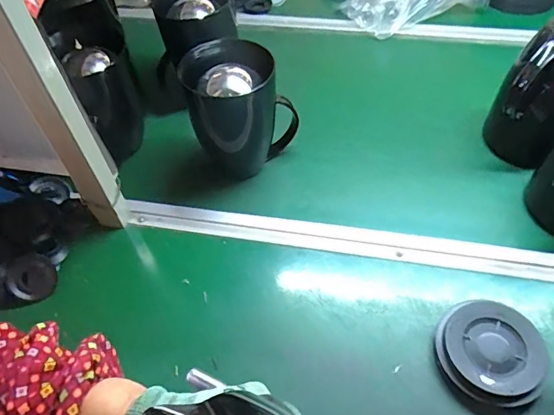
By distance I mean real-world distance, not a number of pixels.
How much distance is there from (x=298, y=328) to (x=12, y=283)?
1.246ft

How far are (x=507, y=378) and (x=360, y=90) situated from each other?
0.542 m

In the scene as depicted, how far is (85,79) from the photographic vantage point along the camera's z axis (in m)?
0.656

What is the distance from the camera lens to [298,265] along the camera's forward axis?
2.083 ft

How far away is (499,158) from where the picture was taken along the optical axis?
734 mm

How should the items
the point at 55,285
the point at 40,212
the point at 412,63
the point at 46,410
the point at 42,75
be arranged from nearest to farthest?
the point at 46,410 → the point at 42,75 → the point at 55,285 → the point at 40,212 → the point at 412,63

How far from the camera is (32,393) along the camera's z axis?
326mm

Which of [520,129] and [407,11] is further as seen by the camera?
[407,11]

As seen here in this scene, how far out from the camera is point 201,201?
733 mm

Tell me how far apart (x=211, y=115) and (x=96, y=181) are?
0.178m

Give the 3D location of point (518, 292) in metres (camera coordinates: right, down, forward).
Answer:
(0.310, 0.109, 0.593)

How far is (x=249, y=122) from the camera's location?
2.165 feet

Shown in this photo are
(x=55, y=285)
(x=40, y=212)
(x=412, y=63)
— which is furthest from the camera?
(x=412, y=63)

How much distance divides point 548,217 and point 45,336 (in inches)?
24.79

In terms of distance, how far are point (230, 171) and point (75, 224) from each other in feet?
0.811

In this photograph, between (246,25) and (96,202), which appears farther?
(246,25)

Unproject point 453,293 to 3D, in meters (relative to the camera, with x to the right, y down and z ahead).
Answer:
(0.231, 0.113, 0.606)

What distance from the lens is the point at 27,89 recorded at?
0.524m

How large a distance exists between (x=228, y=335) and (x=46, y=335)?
0.261m

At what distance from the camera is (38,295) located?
62.1 centimetres

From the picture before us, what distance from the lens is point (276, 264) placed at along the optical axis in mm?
634

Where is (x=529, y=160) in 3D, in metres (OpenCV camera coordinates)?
(0.389, -0.072, 0.710)

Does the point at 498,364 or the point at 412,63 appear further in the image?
the point at 412,63
